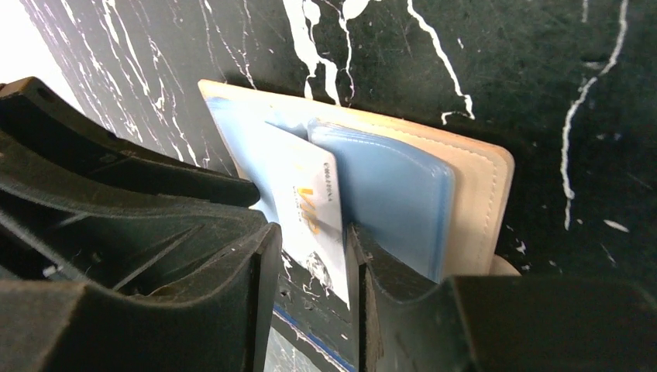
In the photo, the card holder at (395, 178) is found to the right of the gripper.
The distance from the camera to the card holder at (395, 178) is 0.12 m.
